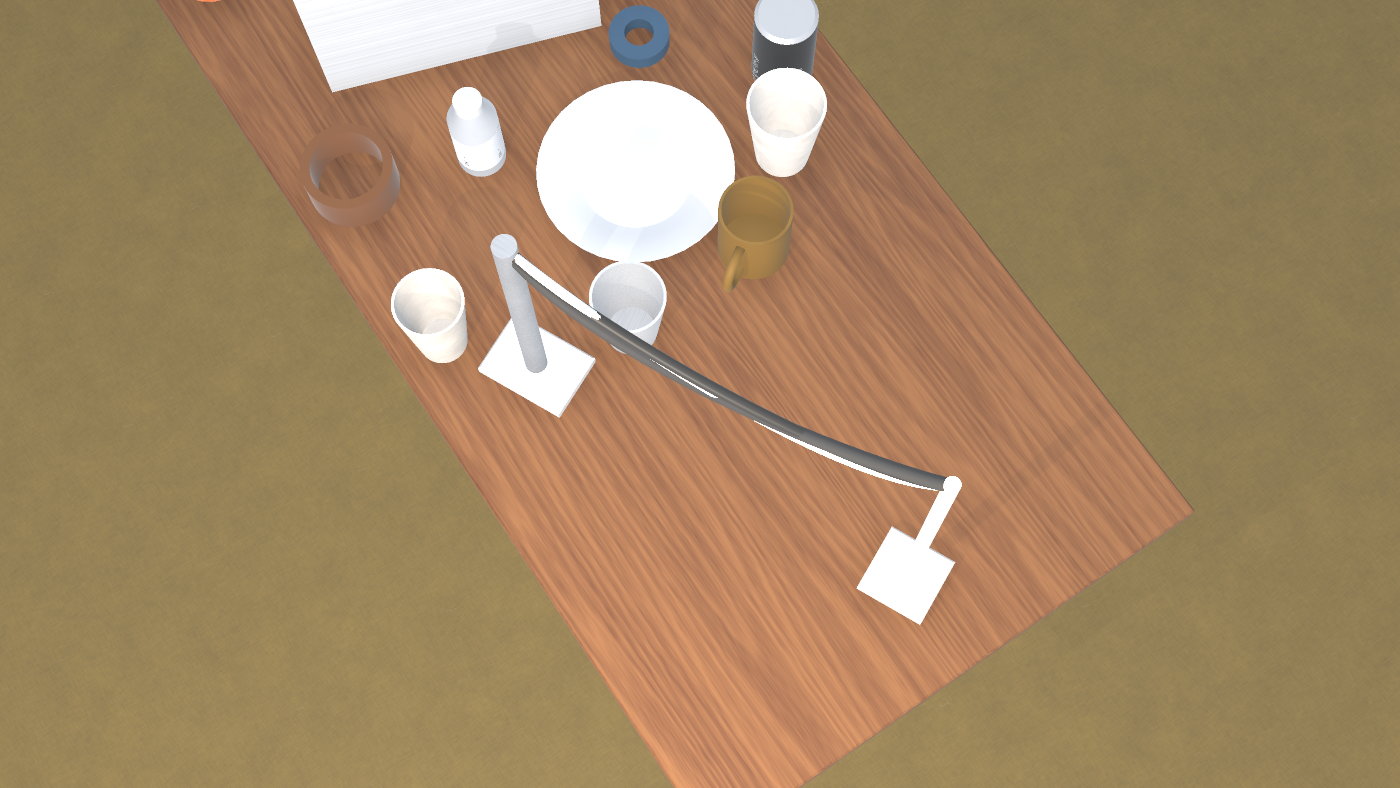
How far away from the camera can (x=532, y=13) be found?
1.903m

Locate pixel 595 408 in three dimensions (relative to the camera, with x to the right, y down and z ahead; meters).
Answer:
(-0.106, 0.015, 1.834)

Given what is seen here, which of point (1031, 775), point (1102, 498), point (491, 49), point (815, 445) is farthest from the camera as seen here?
point (1031, 775)

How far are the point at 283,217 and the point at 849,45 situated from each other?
37.60 inches

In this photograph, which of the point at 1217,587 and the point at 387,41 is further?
the point at 1217,587

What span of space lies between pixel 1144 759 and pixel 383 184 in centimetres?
142.8

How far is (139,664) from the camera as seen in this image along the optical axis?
2.644 metres

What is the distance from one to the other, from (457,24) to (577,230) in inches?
9.83

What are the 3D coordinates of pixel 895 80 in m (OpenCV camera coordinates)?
(0.318, -0.510, 2.929)

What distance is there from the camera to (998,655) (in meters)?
2.645

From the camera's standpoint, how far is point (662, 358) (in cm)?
157.0

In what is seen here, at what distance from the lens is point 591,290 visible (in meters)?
1.769

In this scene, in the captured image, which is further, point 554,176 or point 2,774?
point 2,774

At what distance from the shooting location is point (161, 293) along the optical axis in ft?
9.253

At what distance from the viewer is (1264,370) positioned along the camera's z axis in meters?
2.777

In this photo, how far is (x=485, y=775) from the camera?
2.594m

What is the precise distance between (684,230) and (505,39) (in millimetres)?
292

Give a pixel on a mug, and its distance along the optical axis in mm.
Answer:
(753,221), 1892 mm
